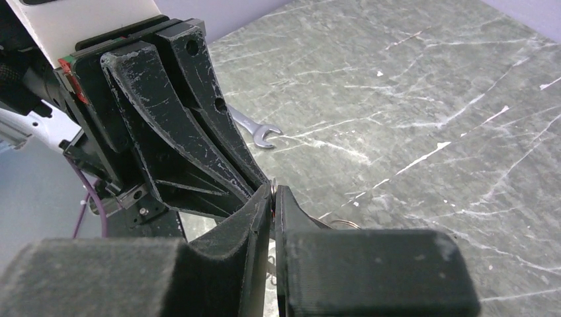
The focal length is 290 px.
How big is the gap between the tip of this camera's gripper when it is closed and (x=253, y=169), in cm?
2.1

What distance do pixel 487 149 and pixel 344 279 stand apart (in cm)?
49.0

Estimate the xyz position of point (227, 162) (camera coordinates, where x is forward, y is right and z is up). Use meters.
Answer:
(0.156, -0.032, -0.003)

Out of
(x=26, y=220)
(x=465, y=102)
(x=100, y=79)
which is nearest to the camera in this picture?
(x=100, y=79)

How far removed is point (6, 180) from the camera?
1.953 ft

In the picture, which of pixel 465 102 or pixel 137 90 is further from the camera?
pixel 465 102

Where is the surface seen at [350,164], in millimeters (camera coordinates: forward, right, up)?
(456, 103, -11)

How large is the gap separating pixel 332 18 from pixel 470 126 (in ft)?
1.226

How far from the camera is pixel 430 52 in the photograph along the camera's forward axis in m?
0.533

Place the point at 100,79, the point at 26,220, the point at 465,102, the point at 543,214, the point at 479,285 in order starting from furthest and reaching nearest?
the point at 26,220 > the point at 465,102 > the point at 543,214 > the point at 479,285 > the point at 100,79

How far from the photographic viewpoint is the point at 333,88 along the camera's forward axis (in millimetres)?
538

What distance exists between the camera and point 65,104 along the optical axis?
17.1 centimetres

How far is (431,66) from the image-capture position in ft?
1.694

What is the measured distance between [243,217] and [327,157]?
38.1cm

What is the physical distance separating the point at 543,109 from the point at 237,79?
1.747 feet

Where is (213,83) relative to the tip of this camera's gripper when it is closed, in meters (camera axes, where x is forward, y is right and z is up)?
(0.007, -0.034, 0.059)

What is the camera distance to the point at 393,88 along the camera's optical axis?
0.510m

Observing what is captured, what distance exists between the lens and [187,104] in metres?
0.151

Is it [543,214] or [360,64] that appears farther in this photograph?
[360,64]

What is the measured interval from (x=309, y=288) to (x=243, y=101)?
561 mm

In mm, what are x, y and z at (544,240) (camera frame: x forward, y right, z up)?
(352, 321, -103)

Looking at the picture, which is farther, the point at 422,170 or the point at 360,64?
the point at 360,64

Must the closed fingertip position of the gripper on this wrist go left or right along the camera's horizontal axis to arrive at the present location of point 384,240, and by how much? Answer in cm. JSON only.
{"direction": "right", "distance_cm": 1.7}

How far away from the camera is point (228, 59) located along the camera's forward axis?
642 mm

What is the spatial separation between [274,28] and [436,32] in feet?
1.126

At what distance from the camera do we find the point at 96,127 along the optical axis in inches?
5.51

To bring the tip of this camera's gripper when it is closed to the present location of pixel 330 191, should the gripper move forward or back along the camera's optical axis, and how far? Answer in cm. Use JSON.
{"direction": "forward", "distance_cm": 29.1}
